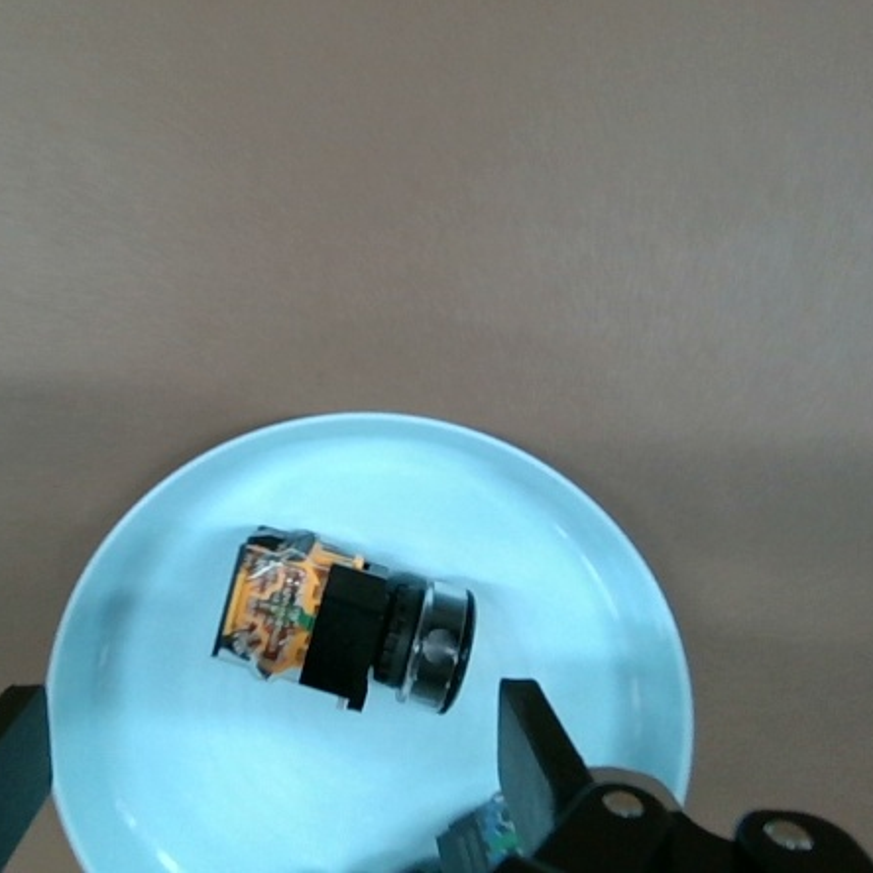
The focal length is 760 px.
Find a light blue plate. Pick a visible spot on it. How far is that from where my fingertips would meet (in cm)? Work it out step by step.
Where the fingertips would meet: pixel (278, 697), depth ≈ 16.4 cm
Light blue plate: pixel (195, 765), depth ≈ 23.6 cm
Forward = object depth − fingertip depth = 23.6 − 16.4 = 7.2 cm
Right of the fingertips ≈ -3.0 cm
Down from the fingertips ≈ 4.9 cm
Straight-line distance = √(forward² + right² + down²) = √(7.2² + (-3.0)² + 4.9²) = 9.2 cm
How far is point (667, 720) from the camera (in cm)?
21.8
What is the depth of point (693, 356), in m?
0.227
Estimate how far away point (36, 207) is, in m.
0.230
